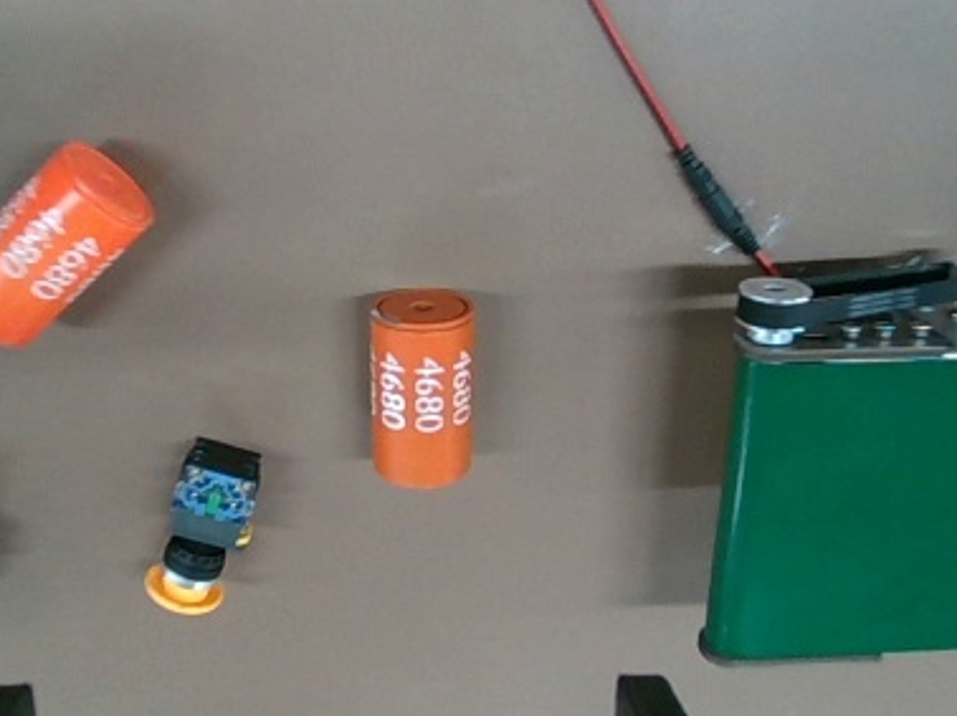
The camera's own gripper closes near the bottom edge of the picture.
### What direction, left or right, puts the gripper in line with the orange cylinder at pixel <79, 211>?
left

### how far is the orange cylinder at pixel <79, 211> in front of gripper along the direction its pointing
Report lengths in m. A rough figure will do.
0.23 m

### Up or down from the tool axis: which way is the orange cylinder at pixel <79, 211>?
up

